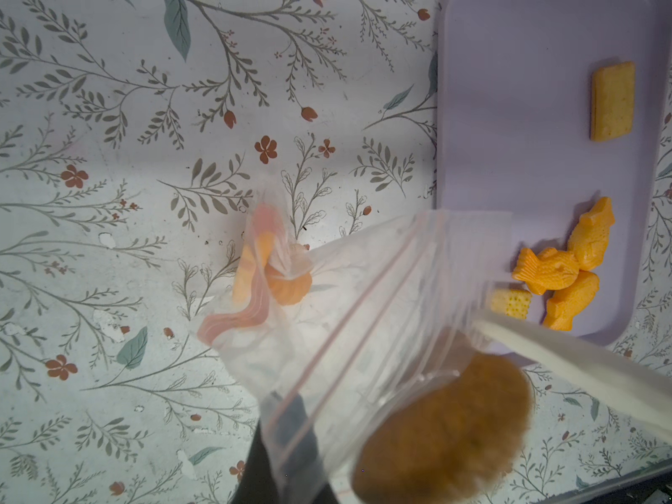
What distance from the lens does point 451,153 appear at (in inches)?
9.40

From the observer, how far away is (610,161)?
0.290m

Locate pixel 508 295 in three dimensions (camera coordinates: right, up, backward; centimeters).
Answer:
(15.0, -3.6, -28.1)

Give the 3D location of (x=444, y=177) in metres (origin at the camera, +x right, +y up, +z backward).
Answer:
(0.083, 0.056, -0.240)

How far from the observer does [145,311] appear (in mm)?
184

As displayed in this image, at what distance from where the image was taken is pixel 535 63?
248 mm

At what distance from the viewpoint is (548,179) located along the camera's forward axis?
27.3 centimetres

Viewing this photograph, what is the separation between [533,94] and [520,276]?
14.0 centimetres

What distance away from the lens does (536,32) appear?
243mm

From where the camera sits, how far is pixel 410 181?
0.234 meters

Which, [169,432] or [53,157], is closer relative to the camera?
[53,157]

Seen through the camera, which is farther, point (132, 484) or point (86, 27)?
point (132, 484)

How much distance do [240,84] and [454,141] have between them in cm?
16.7

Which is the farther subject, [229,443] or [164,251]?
[229,443]

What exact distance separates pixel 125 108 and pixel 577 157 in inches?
14.04

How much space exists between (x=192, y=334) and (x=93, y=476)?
0.132 meters

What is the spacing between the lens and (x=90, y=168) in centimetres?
15.8

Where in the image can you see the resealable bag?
(365, 305)
